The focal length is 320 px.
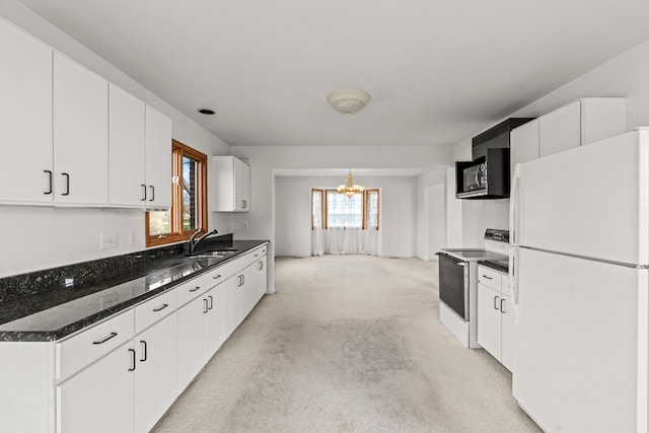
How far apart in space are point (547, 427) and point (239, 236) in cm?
442

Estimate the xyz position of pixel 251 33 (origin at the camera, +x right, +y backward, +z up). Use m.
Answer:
(-0.46, -2.03, 1.15)

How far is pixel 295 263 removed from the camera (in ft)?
27.2

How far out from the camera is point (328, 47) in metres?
2.20

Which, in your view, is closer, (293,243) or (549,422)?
(549,422)

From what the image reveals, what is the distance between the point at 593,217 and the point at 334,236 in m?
8.31

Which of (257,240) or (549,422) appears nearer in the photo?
(549,422)

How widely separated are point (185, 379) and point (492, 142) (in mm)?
3635

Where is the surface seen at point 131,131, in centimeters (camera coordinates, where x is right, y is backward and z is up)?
(-130, -217, 57)

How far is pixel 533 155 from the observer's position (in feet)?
9.26

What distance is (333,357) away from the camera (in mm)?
2959

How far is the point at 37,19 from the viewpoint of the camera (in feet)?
6.09

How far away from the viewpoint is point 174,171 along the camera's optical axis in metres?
3.59

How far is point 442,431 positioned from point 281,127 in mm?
3554

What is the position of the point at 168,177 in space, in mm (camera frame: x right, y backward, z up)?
(-1297, -2686, 321)

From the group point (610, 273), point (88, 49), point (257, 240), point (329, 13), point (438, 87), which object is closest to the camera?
point (610, 273)

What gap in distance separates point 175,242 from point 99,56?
185 centimetres

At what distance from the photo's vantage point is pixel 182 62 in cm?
242

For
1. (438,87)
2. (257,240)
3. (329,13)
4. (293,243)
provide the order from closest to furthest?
(329,13)
(438,87)
(257,240)
(293,243)

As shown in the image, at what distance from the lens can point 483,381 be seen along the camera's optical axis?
8.38 ft

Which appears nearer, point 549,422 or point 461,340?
point 549,422

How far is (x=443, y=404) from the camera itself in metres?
2.26

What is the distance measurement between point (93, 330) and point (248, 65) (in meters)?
2.02
